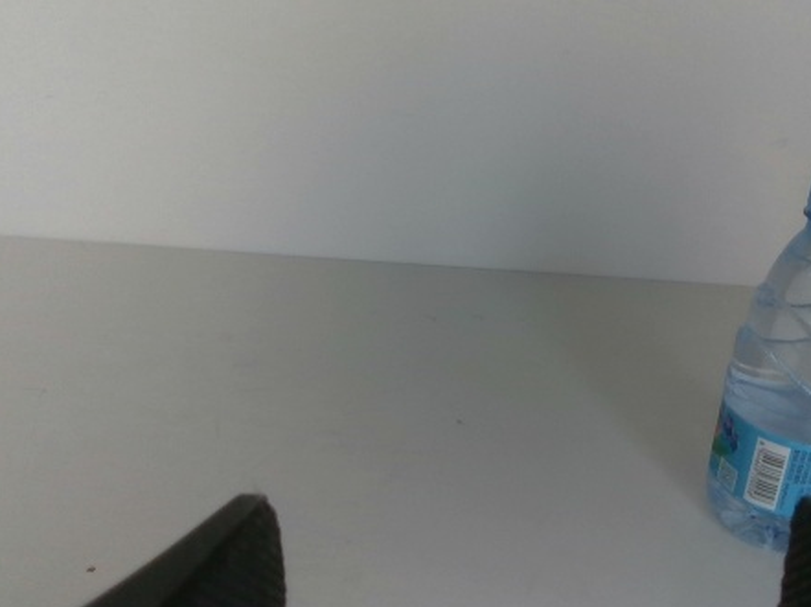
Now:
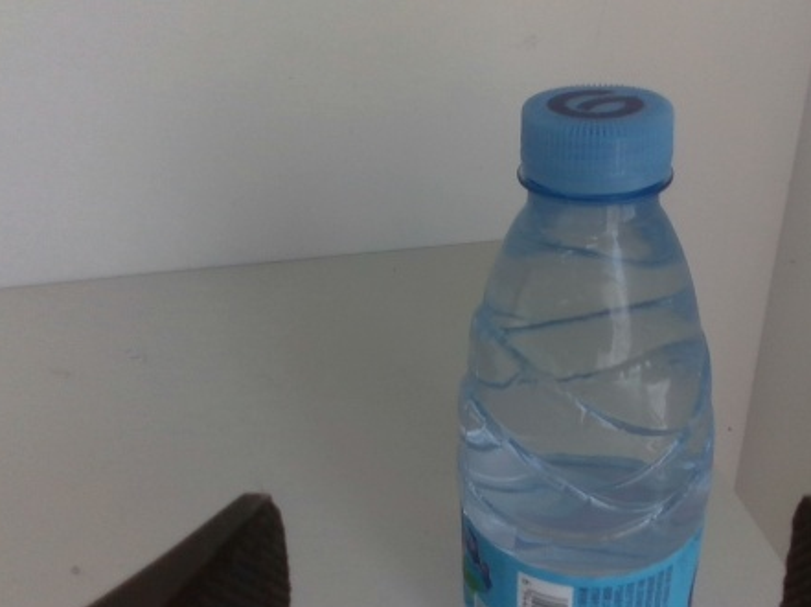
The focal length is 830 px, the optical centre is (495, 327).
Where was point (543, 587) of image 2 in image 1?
[772, 447]
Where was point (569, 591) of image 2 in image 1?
[788, 451]
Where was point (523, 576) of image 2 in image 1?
[760, 439]
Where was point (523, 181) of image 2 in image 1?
[806, 213]
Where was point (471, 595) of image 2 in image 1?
[718, 460]
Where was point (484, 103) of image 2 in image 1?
[740, 181]
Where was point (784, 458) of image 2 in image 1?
out of view
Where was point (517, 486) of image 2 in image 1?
[767, 386]
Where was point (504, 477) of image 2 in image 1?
[760, 381]
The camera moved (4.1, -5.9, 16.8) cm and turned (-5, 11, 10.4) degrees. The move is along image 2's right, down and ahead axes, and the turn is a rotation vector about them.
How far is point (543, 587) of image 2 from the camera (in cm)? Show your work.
Same point in image 1: (772, 447)
Lens distortion: small
With the camera's turn undone = (772, 447) rotated by (5, -11, -10.4) degrees = (613, 335)
Shift in y = 335 − 587 = -252 px
Pixels from centre = 335 − 327 = 8 px
Depth = (focal length × move down − pixels from centre × move ahead) ÷ shift = (830 × (-5.9) − 8 × 16.8) ÷ (-252) = (-4897 − 134.4) ÷ (-252) = -5031.4 ÷ (-252) = 20.0 cm
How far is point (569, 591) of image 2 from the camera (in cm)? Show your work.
Same point in image 1: (788, 451)
Lens distortion: small
With the camera's turn undone = (788, 451) rotated by (5, -11, -10.4) degrees = (628, 336)
Shift in y = 336 − 591 = -255 px
Pixels from centre = 336 − 327 = 9 px
Depth = (focal length × move down − pixels from centre × move ahead) ÷ shift = (830 × (-5.9) − 9 × 16.8) ÷ (-255) = (-4897 − 151.2) ÷ (-255) = -5048.2 ÷ (-255) = 19.8 cm
